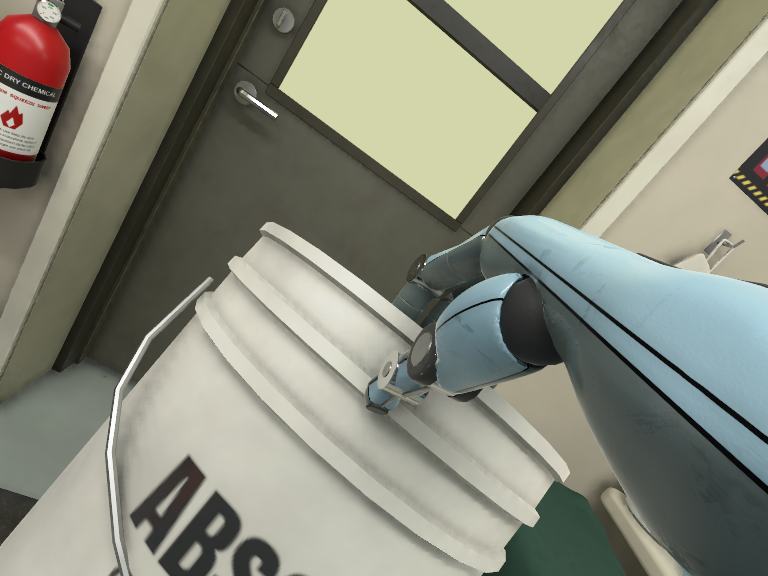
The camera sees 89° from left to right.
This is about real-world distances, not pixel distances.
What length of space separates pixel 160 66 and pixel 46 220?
406 mm

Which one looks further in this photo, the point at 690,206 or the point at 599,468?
the point at 599,468

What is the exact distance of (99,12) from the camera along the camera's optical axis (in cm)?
71.2

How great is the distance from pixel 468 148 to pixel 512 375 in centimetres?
109.8

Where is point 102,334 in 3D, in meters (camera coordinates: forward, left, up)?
(1.272, 0.919, -0.152)

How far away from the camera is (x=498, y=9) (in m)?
0.994

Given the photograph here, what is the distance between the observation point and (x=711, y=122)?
79.5 centimetres

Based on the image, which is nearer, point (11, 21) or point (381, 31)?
point (11, 21)

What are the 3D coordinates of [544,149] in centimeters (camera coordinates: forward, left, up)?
(109.8, -45.2, 39.0)

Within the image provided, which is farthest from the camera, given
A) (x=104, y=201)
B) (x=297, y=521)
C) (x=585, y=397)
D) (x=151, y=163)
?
(x=151, y=163)

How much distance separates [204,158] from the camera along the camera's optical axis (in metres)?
1.092

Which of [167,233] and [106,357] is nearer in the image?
[167,233]

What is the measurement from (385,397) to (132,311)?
1.336 m

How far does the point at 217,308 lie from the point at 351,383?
0.377ft

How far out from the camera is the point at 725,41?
2.587ft

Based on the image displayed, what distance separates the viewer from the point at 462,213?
1.148m

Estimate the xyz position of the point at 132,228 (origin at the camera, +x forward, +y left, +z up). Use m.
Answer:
(1.065, 0.688, 0.163)

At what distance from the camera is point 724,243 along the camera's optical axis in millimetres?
861

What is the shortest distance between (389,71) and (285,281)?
0.996 meters

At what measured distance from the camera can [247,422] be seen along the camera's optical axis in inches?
7.81

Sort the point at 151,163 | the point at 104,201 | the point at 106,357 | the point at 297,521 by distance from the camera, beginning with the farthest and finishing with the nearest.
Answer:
the point at 106,357
the point at 151,163
the point at 104,201
the point at 297,521

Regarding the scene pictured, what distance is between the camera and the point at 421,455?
7.67 inches

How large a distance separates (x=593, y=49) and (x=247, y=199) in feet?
3.325
